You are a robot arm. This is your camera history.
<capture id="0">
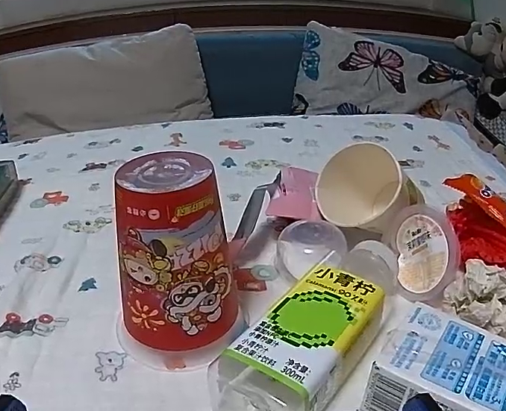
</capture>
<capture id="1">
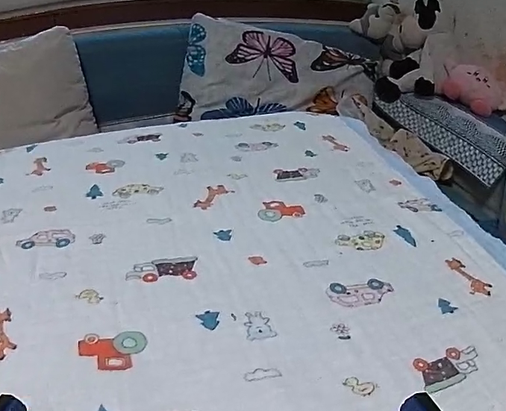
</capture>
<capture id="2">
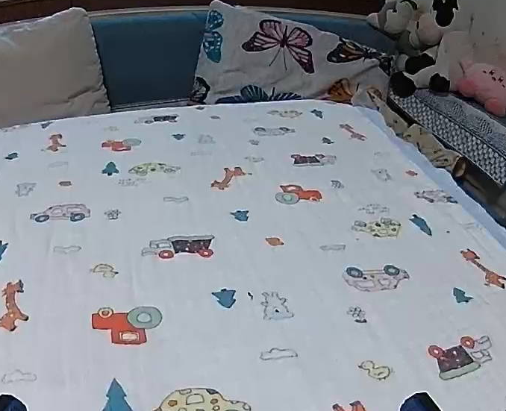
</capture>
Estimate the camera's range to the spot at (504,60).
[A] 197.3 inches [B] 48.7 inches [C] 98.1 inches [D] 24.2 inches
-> B
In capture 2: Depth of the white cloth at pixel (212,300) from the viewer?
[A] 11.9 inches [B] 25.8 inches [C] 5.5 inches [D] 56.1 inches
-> A
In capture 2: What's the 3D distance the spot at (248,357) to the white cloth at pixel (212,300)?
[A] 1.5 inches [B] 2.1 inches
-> B
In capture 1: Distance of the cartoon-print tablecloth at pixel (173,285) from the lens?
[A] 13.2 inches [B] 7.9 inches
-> A
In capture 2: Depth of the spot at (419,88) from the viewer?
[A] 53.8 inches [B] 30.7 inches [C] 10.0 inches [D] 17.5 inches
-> A
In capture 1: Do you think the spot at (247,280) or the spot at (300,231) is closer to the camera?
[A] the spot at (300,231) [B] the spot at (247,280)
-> B
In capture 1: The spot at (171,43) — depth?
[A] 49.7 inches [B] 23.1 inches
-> A
